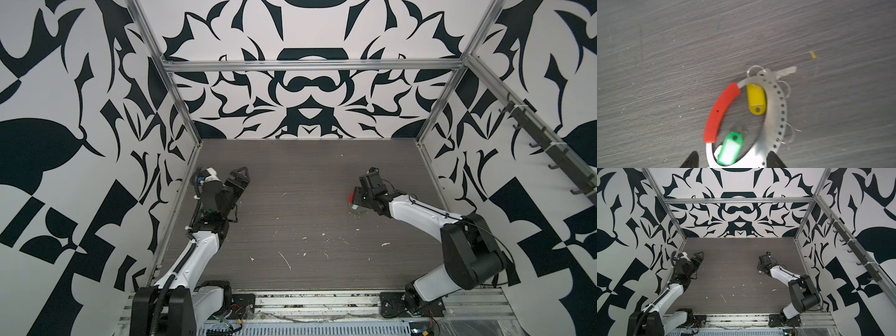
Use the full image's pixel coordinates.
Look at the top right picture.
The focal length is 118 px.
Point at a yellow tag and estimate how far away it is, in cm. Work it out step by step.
Pixel: (756, 99)
Endpoints: (755, 84), (758, 114)
Size in pixels = sqrt((758 - 755)^2 + (114 - 84)^2) = 30 px
Physical size: about 3.8 cm
Distance from the camera = focal length * physical size / size in pixels = 118 * 3.8 / 30 = 14.9 cm
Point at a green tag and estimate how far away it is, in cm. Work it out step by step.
Pixel: (730, 151)
Endpoints: (723, 165), (738, 133)
Size in pixels = sqrt((738 - 723)^2 + (165 - 133)^2) = 35 px
Physical size: about 4.3 cm
Distance from the camera = focal length * physical size / size in pixels = 118 * 4.3 / 35 = 14.5 cm
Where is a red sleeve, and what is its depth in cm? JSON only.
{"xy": [720, 114], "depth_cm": 15.5}
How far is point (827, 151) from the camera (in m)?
0.140
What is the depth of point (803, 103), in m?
0.152
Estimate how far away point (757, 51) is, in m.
0.172
